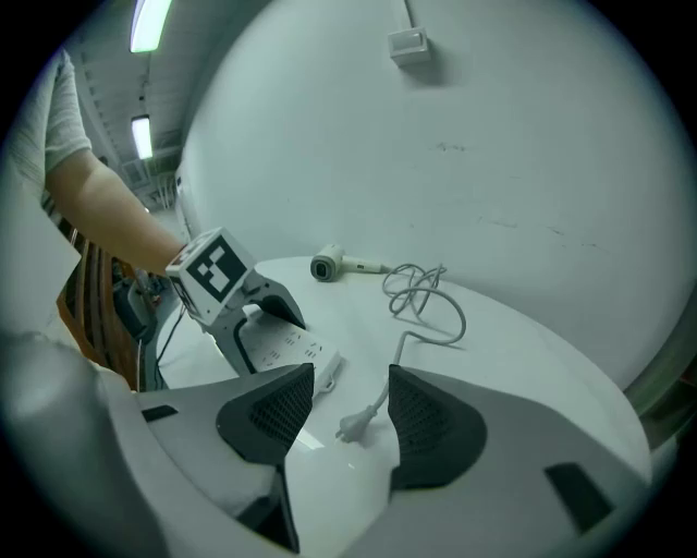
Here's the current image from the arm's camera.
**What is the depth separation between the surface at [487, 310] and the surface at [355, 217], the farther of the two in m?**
I'd say 0.190 metres.

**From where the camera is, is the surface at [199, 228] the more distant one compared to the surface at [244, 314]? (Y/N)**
Y

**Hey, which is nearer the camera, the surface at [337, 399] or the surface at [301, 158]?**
Going with the surface at [337, 399].

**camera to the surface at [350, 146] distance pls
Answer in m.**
0.373 metres.

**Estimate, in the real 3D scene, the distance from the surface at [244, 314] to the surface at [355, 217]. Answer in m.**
Looks like 0.396 metres.

